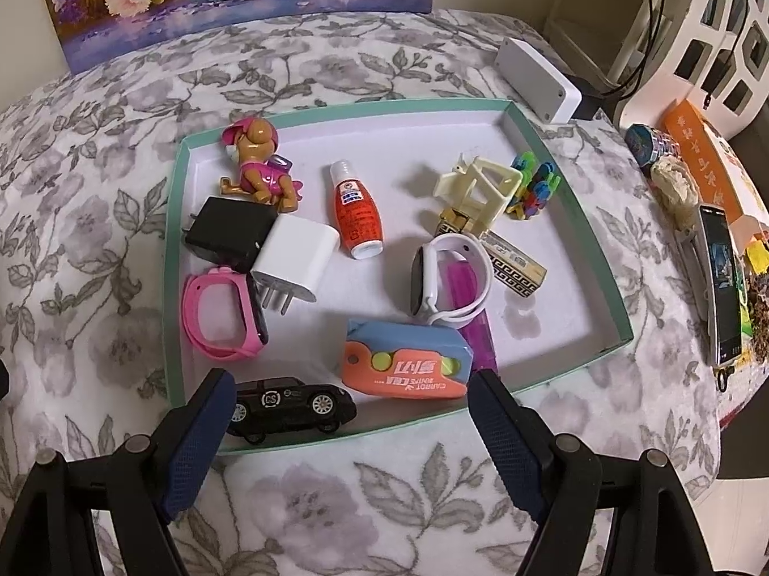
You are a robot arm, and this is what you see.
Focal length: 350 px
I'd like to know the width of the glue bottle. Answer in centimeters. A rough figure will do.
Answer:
3 cm
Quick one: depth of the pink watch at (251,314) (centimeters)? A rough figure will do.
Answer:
19 cm
